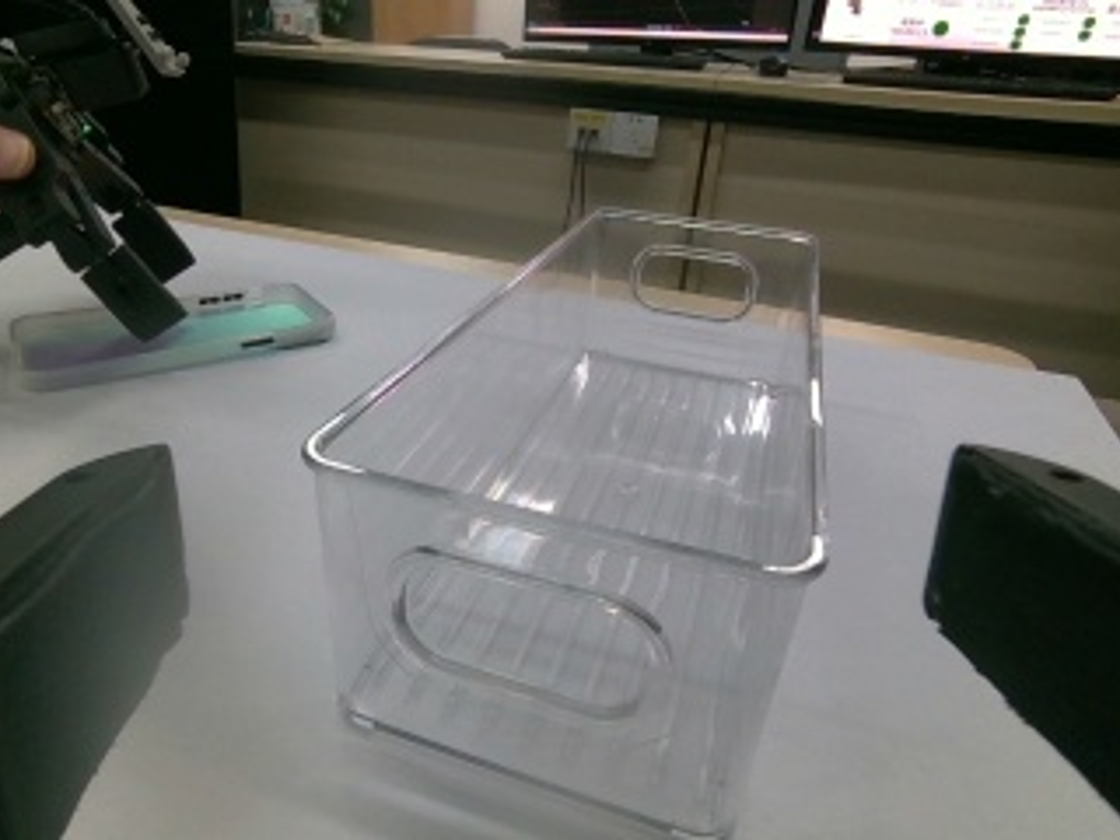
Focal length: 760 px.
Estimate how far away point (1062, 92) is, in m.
1.302
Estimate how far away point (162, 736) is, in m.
0.178
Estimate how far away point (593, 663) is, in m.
0.177
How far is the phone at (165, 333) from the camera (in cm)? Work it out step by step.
True size ≈ 14.6 cm
Edge pixels: (10, 356), (325, 311)
Apparent size = √((325 − 10)² + (356 − 311)²) = 318 px
Depth = focal length × true size / apparent size = 760 × 14.6 / 318 = 34.9 cm
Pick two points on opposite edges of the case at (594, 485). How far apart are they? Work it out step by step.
True size ≈ 10.1 cm
Edge pixels: (352, 405), (824, 562)
Apparent size = √((824 − 352)² + (562 − 405)²) = 497 px
